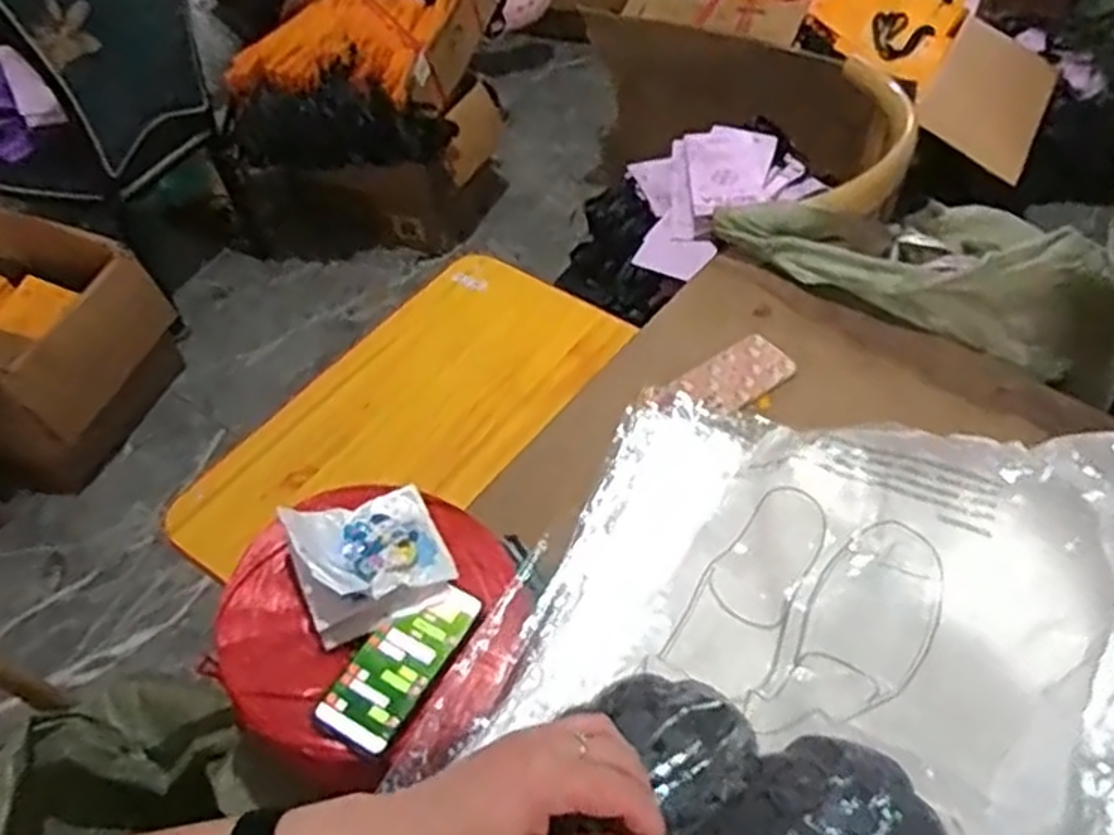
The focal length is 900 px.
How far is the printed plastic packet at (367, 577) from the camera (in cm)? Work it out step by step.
Opposite edges: (297, 584), (439, 531)
Actual size across the view ≈ 13.7 cm
Size in the image = √((439 − 297)² + (584 − 531)²) = 152 px
Distance from the camera = focal length × actual size ÷ size in the image = 900 × 13.7 ÷ 152 = 81.1 cm
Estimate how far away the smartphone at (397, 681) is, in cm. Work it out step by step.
Opposite edges: (455, 586), (341, 742)
Actual size across the view ≈ 16.7 cm
Size in the image = √((455 − 341)² + (742 − 586)²) = 193 px
Distance from the camera = focal length × actual size ÷ size in the image = 900 × 16.7 ÷ 193 = 77.9 cm
